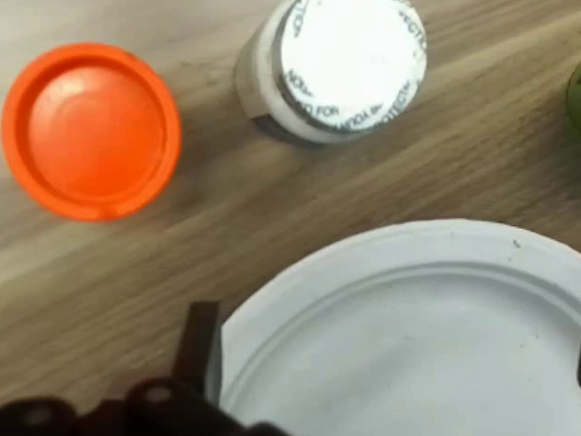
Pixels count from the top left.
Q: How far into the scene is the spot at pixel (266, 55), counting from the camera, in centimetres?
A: 18.9 cm
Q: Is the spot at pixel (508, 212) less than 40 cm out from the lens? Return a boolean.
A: true
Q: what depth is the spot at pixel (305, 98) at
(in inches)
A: 6.9 in
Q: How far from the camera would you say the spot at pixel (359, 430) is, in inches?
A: 10.9 in
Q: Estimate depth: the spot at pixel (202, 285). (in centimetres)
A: 26.1 cm
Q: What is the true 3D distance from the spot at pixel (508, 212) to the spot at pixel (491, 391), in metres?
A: 0.076 m
